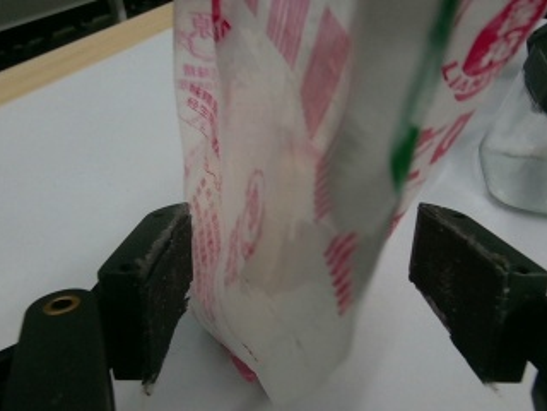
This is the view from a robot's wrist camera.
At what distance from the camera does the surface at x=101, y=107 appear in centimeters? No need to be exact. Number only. 31
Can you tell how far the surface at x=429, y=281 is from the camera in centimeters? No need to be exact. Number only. 9
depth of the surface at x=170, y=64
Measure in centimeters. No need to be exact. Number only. 36
